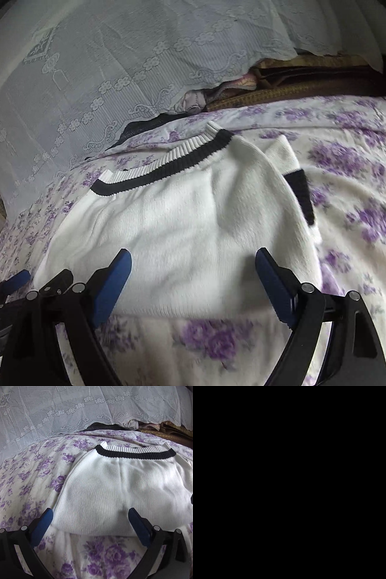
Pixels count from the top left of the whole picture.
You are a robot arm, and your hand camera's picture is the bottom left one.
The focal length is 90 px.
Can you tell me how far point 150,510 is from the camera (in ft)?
0.382

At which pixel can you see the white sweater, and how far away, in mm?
(121, 490), 145 mm

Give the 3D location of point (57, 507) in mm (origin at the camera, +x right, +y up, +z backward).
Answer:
(-64, -40, -135)

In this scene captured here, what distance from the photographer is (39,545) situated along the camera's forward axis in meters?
0.090

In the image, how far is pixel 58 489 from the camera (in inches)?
6.45

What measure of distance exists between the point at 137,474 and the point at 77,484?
0.115 meters

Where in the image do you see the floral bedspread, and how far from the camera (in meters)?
(17, 482), 0.187 meters

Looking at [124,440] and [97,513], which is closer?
[97,513]

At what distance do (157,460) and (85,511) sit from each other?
229 mm

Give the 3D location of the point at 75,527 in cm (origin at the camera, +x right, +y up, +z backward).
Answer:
(-2.9, -6.3, -11.4)

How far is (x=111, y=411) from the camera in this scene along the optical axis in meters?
0.385

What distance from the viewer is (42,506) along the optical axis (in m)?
0.137

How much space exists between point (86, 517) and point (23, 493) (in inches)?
6.46

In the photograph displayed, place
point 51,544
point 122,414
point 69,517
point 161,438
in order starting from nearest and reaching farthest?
1. point 51,544
2. point 69,517
3. point 161,438
4. point 122,414

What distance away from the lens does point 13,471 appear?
265 mm

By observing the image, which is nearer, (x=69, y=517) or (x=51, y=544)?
(x=51, y=544)

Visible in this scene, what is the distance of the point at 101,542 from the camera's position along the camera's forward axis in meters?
0.098

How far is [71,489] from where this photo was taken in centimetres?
15.0
